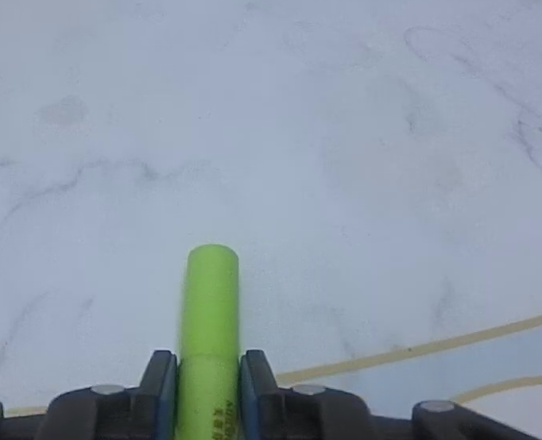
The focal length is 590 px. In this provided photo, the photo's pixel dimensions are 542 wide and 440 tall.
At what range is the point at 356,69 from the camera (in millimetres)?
294

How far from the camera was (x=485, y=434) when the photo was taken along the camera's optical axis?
0.09 m

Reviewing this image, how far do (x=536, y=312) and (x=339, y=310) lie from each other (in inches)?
3.29

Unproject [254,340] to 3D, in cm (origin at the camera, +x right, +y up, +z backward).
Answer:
(-0.5, -3.9, -18.8)

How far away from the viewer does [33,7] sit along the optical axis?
0.28 metres

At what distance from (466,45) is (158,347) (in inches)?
10.29

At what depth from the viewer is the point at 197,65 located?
0.897 feet

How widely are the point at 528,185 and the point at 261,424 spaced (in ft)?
0.68

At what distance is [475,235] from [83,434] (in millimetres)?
191

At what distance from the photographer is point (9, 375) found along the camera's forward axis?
0.16 meters

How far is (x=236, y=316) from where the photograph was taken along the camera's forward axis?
170mm

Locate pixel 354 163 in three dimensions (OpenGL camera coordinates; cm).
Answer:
(3.6, 2.4, -24.9)

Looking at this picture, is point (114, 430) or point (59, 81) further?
point (59, 81)

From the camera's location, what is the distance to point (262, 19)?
30.9 cm

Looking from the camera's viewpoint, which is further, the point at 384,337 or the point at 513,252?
the point at 513,252

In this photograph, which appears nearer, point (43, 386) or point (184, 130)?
point (43, 386)

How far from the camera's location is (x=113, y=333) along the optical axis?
0.18 m

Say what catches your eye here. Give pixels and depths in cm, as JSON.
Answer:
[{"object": "marble tabletop", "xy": [146, 98], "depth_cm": 25.2}, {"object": "green tube", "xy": [207, 384], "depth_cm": 14.9}]
